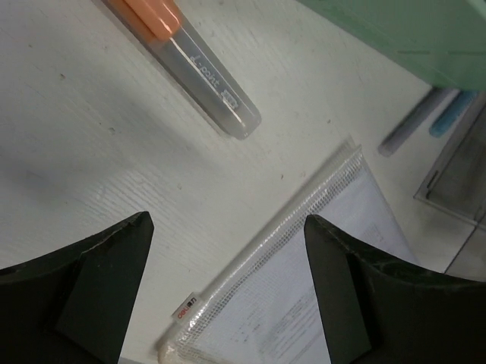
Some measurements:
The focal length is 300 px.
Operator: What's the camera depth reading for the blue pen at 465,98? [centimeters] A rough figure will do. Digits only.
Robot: 28
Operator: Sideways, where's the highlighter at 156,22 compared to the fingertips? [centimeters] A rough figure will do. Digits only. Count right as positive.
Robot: -3
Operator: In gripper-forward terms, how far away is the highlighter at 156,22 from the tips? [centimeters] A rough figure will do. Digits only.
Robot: 6
